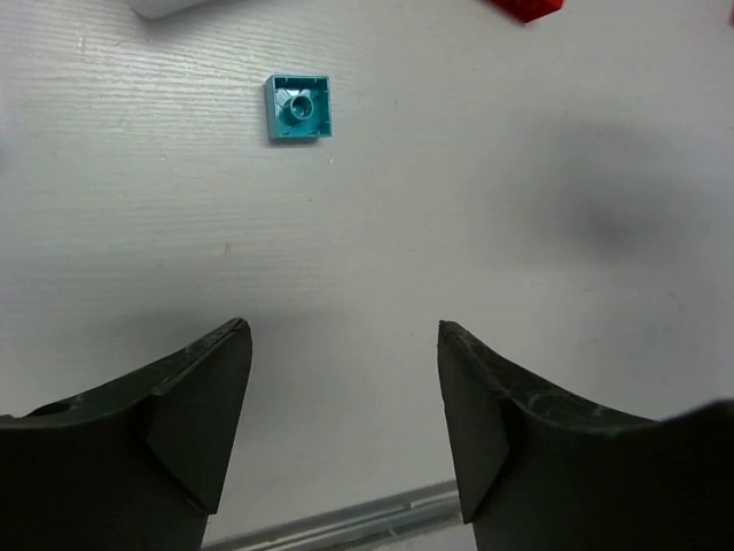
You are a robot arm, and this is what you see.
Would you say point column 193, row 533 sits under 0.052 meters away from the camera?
No.
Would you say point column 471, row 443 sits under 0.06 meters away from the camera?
No.
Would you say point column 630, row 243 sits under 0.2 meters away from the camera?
No.
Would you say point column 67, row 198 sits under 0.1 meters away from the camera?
No.
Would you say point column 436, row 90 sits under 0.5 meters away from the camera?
Yes.
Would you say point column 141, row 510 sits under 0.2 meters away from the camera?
Yes.
